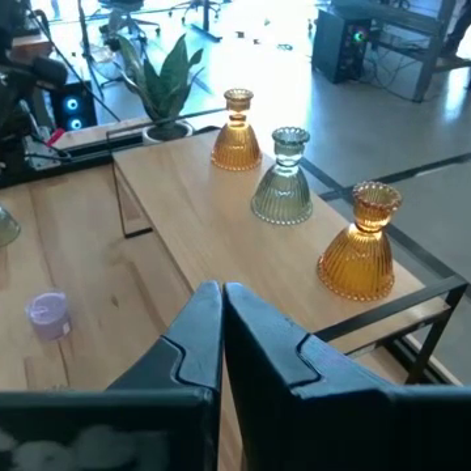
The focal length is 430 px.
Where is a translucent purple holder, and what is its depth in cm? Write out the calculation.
Position in the image: (47, 309)
Opposite edges: (43, 293), (53, 339)
Size in the image = √((53 − 43)² + (339 − 293)²) = 47 px
Actual size ≈ 5.8 cm
Distance = focal length × actual size / size in the image = 430 × 5.8 / 47 = 53.1 cm
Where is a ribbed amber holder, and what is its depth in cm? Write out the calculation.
Position in the image: (355, 270)
Opposite edges: (353, 298), (364, 182)
Size in the image = √((364 − 353)² + (298 − 182)²) = 117 px
Actual size ≈ 10.0 cm
Distance = focal length × actual size / size in the image = 430 × 10.0 / 117 = 36.8 cm
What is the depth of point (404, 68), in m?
3.452
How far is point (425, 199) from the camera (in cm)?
219.0
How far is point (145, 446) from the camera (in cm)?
3.4
